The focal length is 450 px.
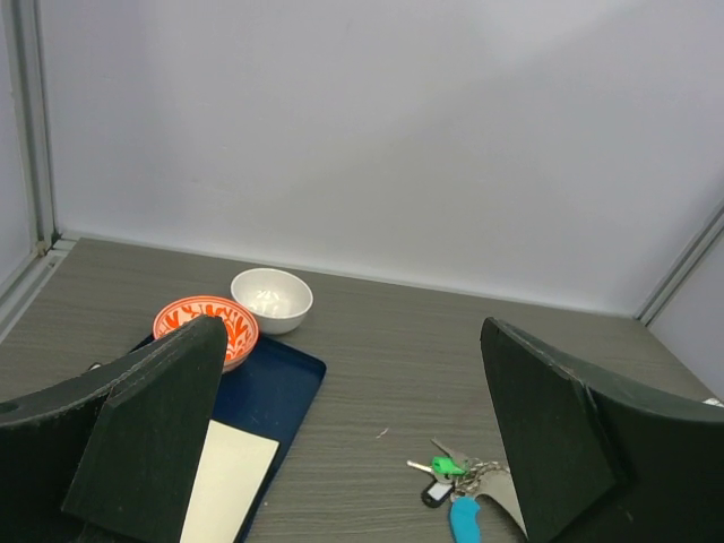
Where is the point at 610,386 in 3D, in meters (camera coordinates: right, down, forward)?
(0.049, 0.022, 0.086)

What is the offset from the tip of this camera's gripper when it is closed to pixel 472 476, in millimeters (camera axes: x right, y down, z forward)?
(127, 211, 350)

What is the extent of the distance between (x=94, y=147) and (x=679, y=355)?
3.713 feet

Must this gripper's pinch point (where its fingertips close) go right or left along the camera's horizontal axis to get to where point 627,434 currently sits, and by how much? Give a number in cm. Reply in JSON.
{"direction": "right", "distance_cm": 4.6}

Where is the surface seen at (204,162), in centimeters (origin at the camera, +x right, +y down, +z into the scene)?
(-24.0, -16.9, 66.8)

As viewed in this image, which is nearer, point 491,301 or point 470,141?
point 470,141

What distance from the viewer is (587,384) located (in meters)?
0.09

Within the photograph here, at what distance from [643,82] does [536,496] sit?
0.81 meters

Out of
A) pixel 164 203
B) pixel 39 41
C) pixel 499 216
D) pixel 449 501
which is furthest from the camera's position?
pixel 499 216

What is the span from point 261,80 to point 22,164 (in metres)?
0.34

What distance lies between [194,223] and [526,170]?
563 mm

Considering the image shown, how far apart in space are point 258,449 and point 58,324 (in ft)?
0.96

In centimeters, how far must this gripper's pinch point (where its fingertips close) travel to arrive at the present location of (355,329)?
51.7

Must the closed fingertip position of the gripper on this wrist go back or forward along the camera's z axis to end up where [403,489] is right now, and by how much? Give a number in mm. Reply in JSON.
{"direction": "forward", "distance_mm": 312}

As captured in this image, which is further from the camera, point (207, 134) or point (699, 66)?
point (699, 66)

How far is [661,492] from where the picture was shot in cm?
6.4

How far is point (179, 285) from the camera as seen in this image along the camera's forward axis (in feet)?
2.09

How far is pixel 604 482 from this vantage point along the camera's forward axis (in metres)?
0.08

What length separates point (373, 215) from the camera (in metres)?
0.76

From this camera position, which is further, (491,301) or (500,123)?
(491,301)

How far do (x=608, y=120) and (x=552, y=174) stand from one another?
0.390 ft

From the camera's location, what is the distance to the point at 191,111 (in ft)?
2.06

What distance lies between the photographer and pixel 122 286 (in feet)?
1.97

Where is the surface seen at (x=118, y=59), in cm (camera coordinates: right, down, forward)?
(-32.3, -28.3, 57.9)

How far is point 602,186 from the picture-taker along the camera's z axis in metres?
0.80

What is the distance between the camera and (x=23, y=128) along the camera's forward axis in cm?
58.1

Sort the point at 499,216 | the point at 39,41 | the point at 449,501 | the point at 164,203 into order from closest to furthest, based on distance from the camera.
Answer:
the point at 449,501 < the point at 39,41 < the point at 164,203 < the point at 499,216
